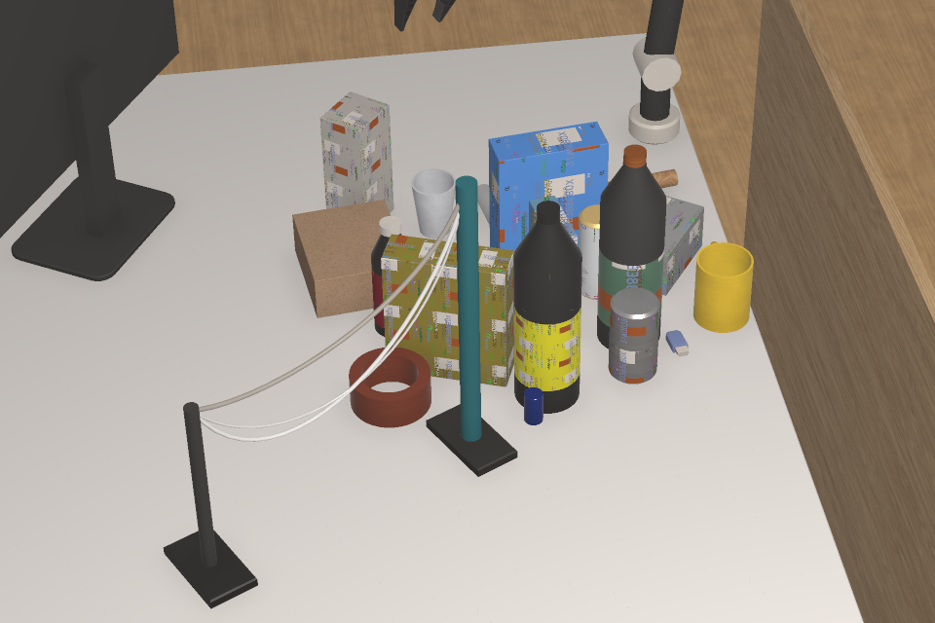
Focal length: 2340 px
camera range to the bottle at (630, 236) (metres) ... 3.1
